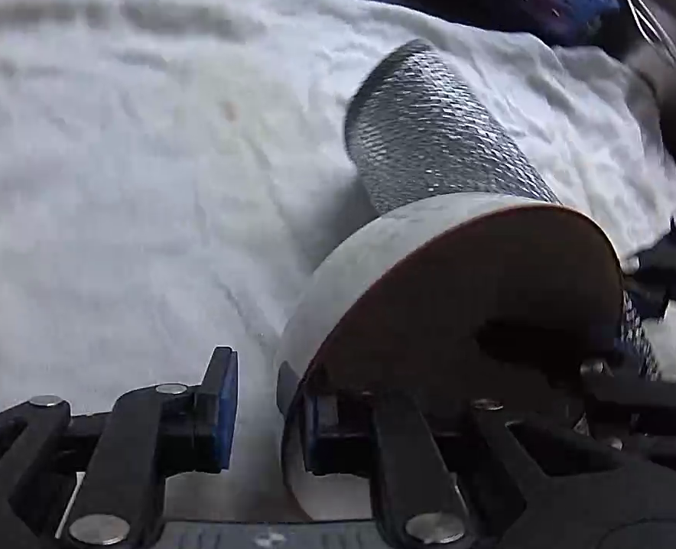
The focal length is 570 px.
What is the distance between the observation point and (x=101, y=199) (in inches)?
7.80

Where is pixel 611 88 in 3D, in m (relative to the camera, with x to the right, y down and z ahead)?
(0.200, -0.127, 0.363)

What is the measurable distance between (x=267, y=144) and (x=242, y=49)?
2.33 inches

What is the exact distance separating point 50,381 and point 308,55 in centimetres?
19.9

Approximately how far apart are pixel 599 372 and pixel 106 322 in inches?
6.14

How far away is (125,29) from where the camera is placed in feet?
0.779

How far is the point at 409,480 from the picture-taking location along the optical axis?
0.074 metres

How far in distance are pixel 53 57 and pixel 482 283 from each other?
19.9 cm

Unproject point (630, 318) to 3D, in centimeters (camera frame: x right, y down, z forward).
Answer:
(9.5, 1.6, 16.8)

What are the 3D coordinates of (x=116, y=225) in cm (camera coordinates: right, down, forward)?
(-8.0, -1.7, 19.6)

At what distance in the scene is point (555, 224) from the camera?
143 mm

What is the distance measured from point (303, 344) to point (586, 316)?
3.57 inches

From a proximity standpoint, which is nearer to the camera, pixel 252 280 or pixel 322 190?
pixel 252 280

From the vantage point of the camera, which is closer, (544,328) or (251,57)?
(544,328)

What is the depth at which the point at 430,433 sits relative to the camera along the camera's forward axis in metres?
0.089

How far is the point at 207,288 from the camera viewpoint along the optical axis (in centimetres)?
20.0

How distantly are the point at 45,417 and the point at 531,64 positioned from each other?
34.9cm

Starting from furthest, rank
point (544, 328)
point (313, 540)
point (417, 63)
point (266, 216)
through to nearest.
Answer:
point (266, 216), point (417, 63), point (544, 328), point (313, 540)

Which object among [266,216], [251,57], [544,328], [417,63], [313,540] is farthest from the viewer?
[251,57]

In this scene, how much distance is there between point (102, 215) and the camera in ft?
0.642

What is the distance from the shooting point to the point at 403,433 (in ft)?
0.293

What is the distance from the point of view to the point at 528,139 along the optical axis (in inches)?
12.33
